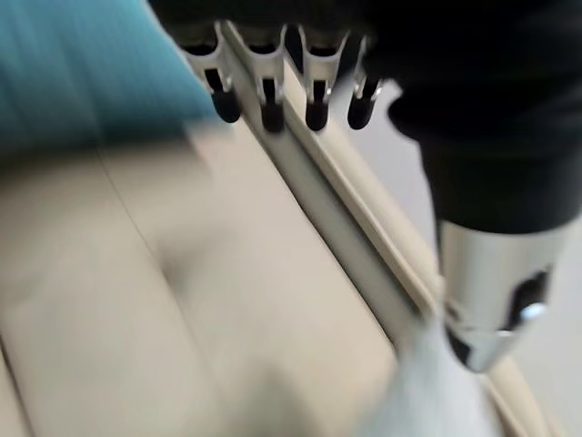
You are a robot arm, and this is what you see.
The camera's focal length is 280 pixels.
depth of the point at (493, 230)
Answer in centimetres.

That's 6.7cm.

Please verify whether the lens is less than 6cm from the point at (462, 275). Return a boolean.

False

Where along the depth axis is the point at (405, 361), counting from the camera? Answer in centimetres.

It's 11.8cm away.

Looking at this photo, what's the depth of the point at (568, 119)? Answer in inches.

I'd estimate 2.0in.

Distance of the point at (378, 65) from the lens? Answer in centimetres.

About 5.7cm from the camera.

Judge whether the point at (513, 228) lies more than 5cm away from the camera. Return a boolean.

True

